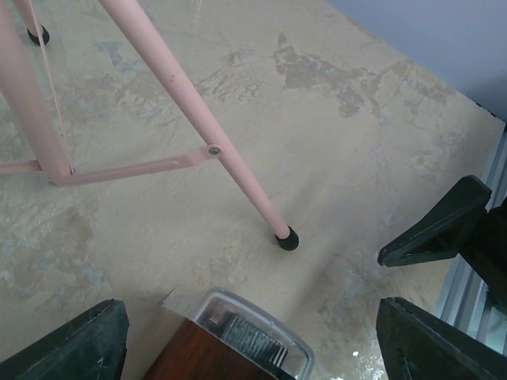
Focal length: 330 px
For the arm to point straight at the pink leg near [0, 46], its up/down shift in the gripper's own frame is 7.2 cm up.
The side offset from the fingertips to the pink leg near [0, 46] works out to 12.1 cm to the left.
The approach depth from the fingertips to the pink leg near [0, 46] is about 9.9 cm.
